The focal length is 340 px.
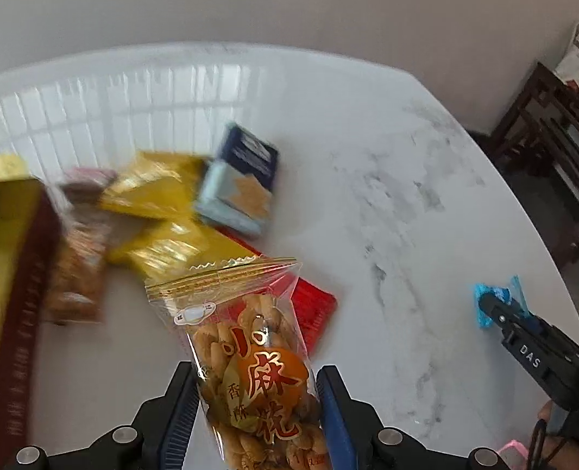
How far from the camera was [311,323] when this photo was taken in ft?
0.72

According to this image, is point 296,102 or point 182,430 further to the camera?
point 296,102

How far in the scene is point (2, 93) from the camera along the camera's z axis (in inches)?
13.09

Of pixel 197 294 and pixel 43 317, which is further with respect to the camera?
pixel 43 317

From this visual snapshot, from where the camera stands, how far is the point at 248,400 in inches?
3.69

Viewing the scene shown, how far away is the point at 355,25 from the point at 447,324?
3.995 ft

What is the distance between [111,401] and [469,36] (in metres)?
1.79

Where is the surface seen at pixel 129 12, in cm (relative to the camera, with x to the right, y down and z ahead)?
(-46.1, -72.1, 78.4)

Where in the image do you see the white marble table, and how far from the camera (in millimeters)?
[391, 221], 318 millimeters

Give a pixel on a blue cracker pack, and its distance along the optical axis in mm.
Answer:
[241, 184], 259 mm

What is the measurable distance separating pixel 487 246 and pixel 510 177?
2.03 metres

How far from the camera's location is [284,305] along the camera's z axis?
115 mm

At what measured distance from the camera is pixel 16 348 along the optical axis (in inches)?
5.49

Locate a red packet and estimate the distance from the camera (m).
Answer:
(312,309), 0.224 m

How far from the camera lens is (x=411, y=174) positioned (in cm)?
38.0

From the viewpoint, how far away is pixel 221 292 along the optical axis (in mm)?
112

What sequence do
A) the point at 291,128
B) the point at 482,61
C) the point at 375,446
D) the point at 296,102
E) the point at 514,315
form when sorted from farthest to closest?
the point at 482,61, the point at 296,102, the point at 291,128, the point at 514,315, the point at 375,446

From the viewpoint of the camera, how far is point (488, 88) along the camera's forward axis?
1.51 metres

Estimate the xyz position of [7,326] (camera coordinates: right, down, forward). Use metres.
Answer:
(-0.158, 0.046, 0.133)

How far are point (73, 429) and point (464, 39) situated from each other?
1800mm
